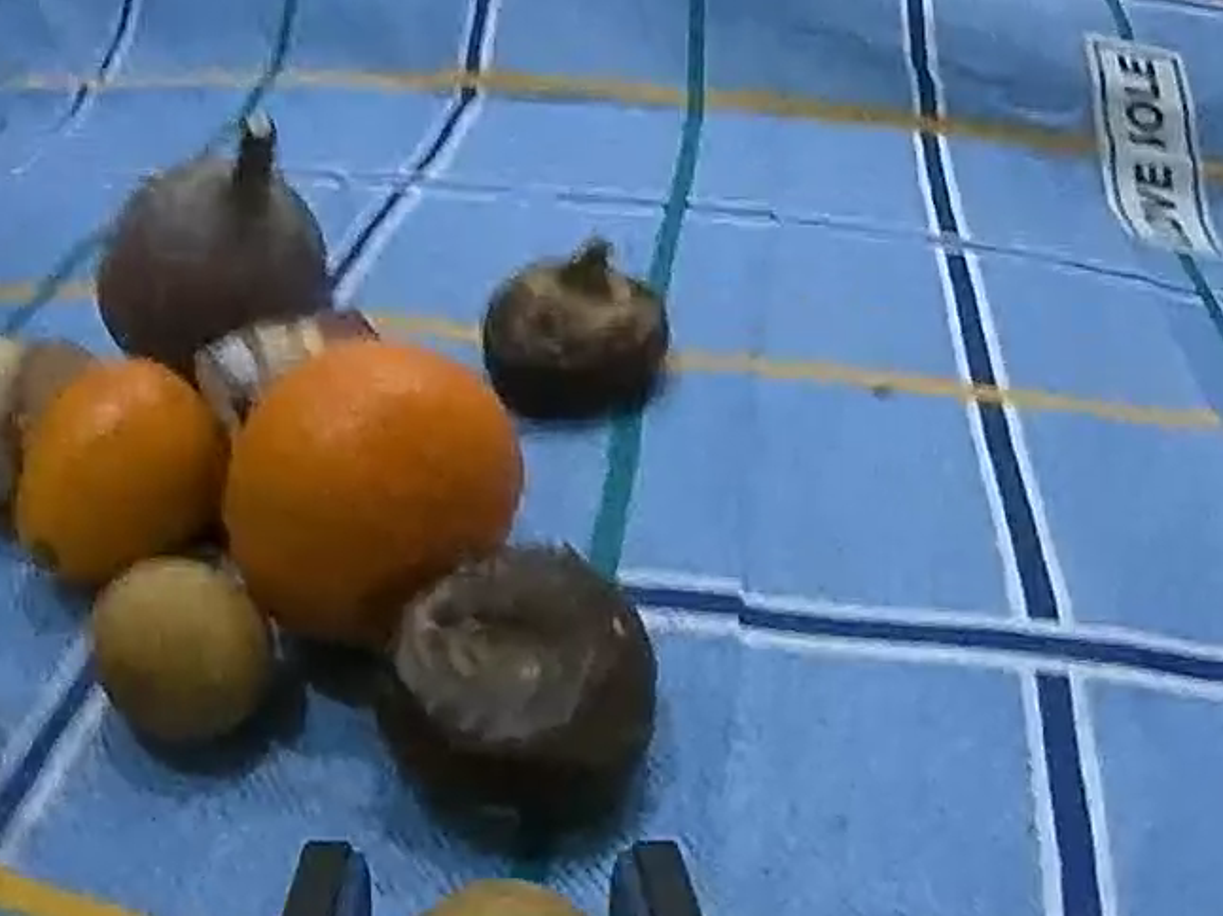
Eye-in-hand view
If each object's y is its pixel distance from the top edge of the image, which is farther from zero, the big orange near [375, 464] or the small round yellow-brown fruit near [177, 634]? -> the small round yellow-brown fruit
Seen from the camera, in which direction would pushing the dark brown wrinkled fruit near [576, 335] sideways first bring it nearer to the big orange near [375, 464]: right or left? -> left
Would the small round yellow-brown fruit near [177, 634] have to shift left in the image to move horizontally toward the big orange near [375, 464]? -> no
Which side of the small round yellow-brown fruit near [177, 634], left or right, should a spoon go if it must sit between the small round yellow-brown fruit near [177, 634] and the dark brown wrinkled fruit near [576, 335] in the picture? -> right
